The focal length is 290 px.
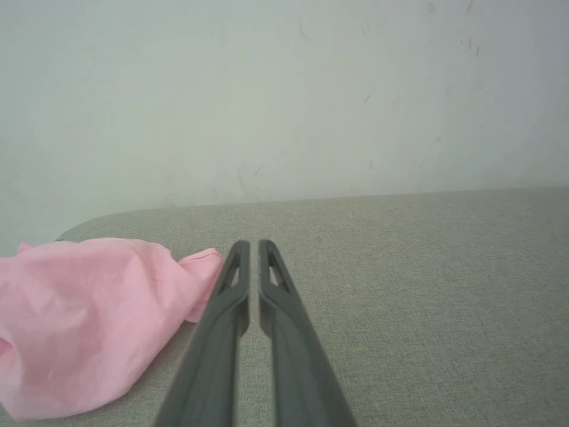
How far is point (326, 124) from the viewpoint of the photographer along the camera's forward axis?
0.548 m

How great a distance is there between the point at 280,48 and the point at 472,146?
0.426 meters

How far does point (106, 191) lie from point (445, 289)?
607mm

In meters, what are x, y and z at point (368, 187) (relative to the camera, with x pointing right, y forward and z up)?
(0.177, 0.634, 0.055)

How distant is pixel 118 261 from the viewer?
239mm

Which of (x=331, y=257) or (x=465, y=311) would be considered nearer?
(x=465, y=311)

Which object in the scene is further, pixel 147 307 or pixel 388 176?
pixel 388 176

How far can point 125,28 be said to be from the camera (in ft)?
1.399

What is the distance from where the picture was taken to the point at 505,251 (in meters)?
0.339

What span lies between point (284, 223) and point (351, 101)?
276 millimetres

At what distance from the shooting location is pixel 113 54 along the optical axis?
1.456 feet

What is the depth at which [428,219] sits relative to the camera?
40.1 centimetres

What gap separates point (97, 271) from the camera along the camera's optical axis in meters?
0.231

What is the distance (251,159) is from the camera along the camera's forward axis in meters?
0.573

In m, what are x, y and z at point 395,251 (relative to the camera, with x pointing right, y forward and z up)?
(0.124, 0.341, -0.043)

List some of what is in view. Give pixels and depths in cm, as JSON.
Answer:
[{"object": "shorts", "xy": [65, 321], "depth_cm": 20.6}]

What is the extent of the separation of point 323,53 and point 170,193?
0.393m

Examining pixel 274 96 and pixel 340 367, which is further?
pixel 274 96
